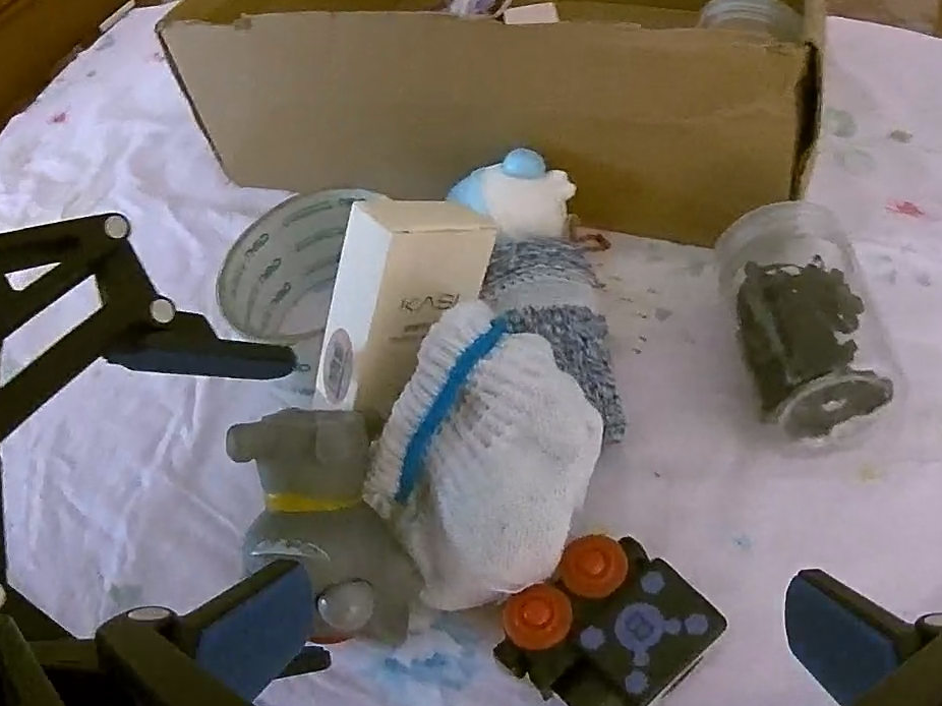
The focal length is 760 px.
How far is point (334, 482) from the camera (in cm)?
21.2
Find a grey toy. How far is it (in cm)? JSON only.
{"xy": [308, 459], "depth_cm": 20.8}
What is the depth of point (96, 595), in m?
0.249
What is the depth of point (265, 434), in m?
0.207
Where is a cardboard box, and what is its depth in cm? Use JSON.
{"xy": [302, 59], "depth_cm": 28.3}
